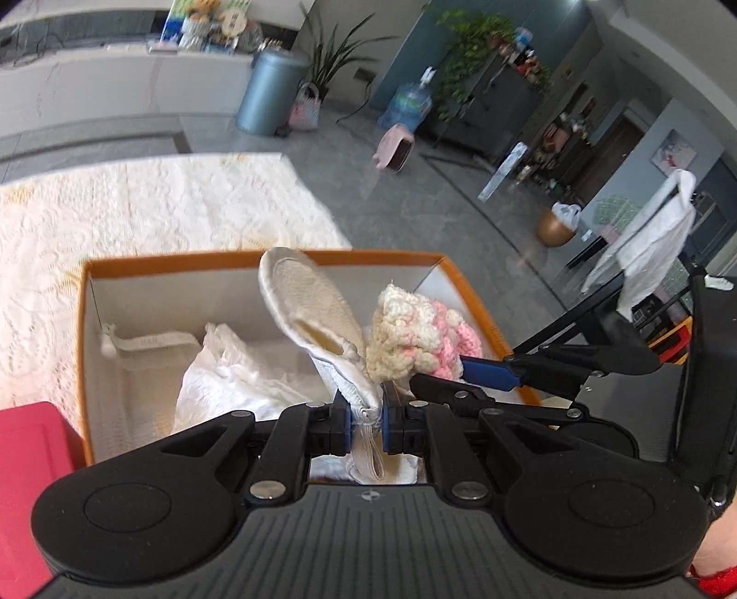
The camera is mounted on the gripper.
What distance separates the cream cloth mitt seen at (307,302) from the camera?
0.16 meters.

Between pixel (190,142) and the cream cloth mitt seen at (307,302), what's the distance?
Around 1.36 meters, point to point.

Work out how far pixel (302,42) is from the camera's viewpoint.
Maybe 1.44 meters.

Which is farther out, pixel (484,161) or pixel (652,304)?
Pixel (484,161), it's more distant.

Which one is closer up, pixel (390,411) or pixel (553,377)?
The closer one is pixel (390,411).

